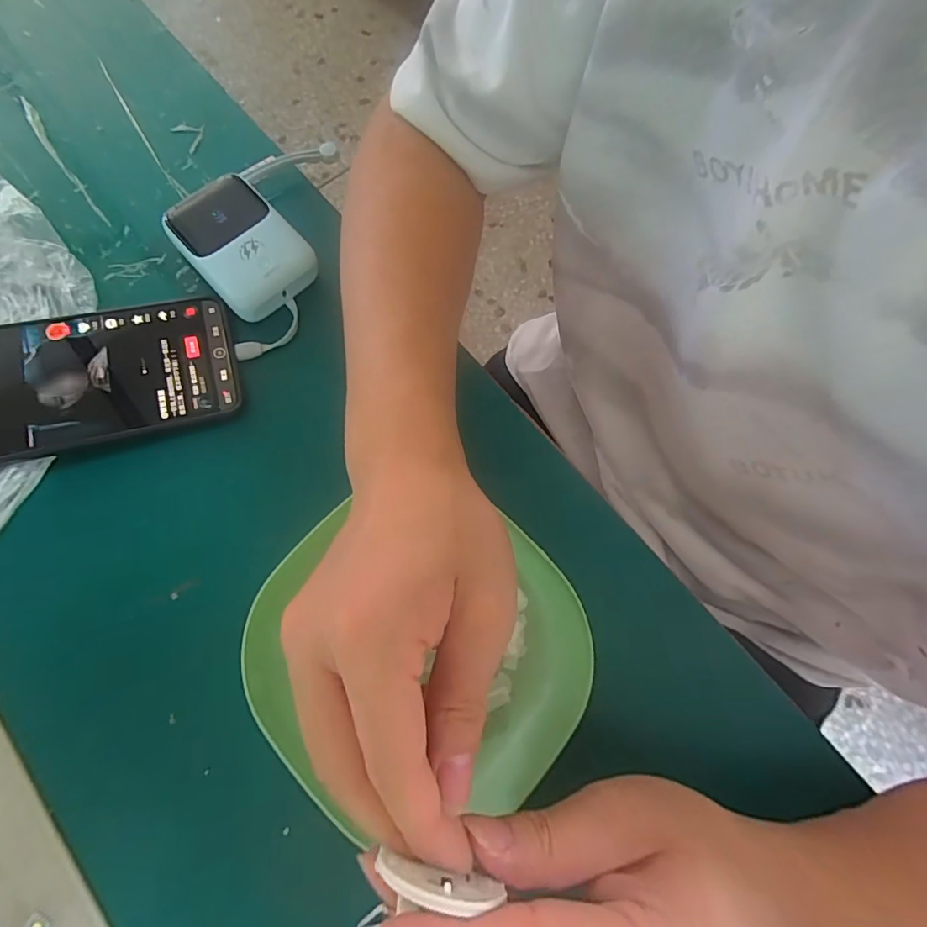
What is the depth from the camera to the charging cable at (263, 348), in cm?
29.8
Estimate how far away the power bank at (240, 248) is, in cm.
30.7
